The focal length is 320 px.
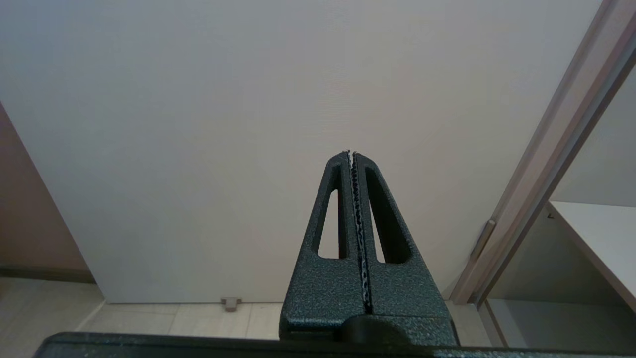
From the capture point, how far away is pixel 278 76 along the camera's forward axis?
502mm

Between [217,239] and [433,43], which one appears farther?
[217,239]

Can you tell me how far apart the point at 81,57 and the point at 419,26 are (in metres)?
0.51

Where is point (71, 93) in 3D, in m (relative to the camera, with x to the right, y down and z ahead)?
(-0.402, -0.140, 0.516)

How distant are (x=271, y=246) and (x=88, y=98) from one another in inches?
17.58

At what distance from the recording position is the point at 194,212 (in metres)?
0.67

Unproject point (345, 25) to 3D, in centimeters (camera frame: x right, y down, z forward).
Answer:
(3.8, -22.2, 45.9)

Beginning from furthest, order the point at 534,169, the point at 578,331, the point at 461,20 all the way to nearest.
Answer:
the point at 578,331
the point at 534,169
the point at 461,20

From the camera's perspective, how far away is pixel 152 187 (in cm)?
62.9

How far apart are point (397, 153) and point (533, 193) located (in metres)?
0.30

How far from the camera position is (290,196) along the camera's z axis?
64.4cm

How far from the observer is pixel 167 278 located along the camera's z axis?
0.80 m

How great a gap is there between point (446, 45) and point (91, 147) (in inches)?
24.73

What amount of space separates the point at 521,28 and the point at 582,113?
0.19 metres

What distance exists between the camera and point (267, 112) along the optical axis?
0.54 metres

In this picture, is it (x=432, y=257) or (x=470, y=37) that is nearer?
(x=470, y=37)

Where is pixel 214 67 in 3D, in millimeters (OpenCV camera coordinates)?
(-160, -173, 493)

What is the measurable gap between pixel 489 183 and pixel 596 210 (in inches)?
8.23

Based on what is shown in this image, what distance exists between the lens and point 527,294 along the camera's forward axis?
0.82m

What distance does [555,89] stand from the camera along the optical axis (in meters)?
0.52

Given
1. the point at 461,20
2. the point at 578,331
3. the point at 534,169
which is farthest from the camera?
the point at 578,331

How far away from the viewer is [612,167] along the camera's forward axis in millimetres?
576

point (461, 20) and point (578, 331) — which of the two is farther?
point (578, 331)
